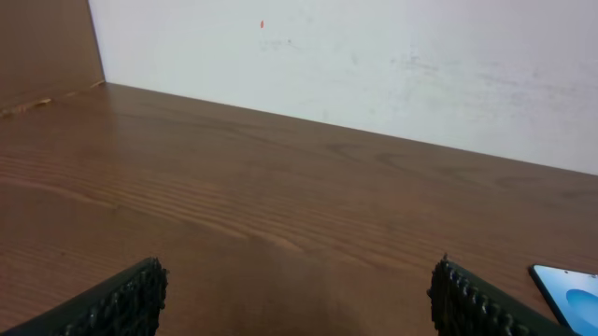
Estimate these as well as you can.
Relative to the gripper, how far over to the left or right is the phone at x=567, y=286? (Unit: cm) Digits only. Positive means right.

27.9

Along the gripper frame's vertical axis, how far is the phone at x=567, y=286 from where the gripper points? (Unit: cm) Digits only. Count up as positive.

-17.7

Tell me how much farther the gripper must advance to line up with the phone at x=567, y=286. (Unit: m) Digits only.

0.159

